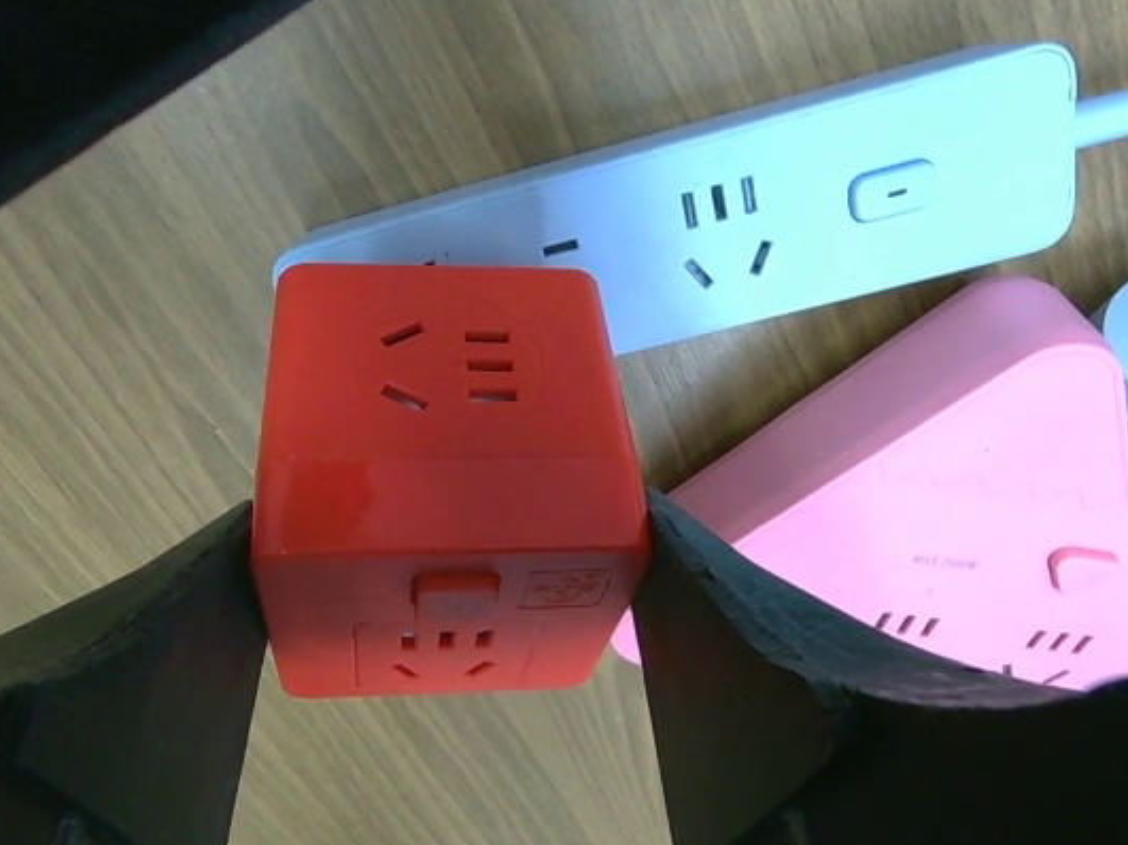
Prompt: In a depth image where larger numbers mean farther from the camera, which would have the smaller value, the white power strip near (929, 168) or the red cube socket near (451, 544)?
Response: The red cube socket

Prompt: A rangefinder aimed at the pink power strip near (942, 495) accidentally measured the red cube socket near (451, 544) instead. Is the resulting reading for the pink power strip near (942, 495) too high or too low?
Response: Too low

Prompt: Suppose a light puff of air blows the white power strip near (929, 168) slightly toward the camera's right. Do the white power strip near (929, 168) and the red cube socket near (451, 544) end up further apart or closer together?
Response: Further apart

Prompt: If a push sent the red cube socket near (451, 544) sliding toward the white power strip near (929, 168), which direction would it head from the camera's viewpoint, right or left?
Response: Right

